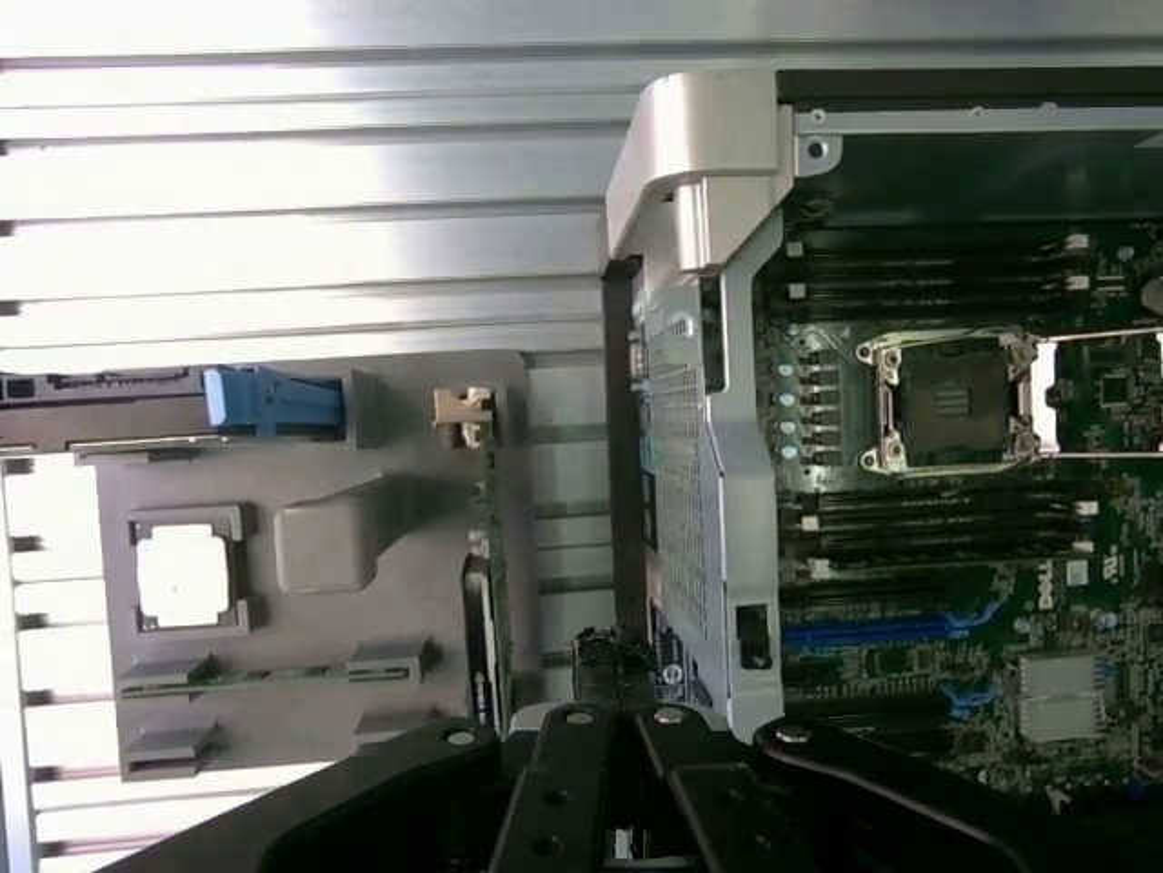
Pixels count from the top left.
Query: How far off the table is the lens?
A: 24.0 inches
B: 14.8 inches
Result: B
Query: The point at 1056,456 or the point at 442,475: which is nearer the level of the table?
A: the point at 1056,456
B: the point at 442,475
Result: B
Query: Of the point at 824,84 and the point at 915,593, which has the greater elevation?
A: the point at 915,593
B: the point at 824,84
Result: B
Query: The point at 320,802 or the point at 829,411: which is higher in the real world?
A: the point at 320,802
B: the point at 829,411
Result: A
